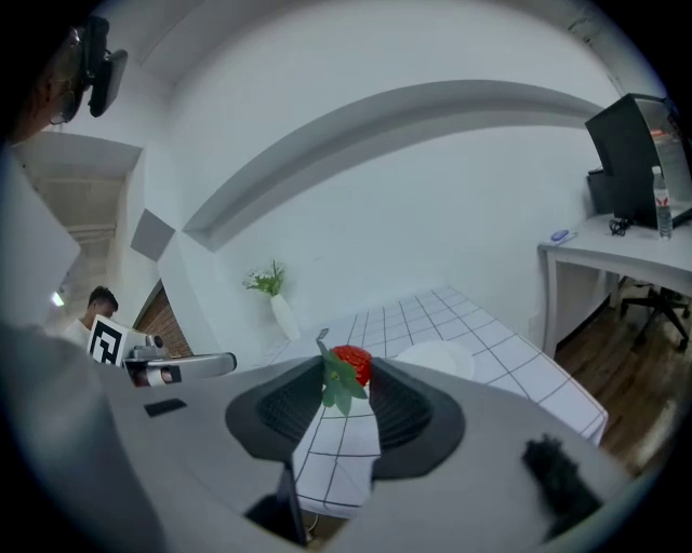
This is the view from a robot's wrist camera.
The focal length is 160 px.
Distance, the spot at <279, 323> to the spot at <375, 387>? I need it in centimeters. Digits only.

64.7

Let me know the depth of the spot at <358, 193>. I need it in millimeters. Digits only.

594

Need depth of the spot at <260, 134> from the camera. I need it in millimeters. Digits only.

456

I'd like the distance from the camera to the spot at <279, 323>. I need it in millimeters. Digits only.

648

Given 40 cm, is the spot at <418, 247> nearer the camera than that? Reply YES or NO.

NO

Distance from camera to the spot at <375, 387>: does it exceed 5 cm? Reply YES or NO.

YES

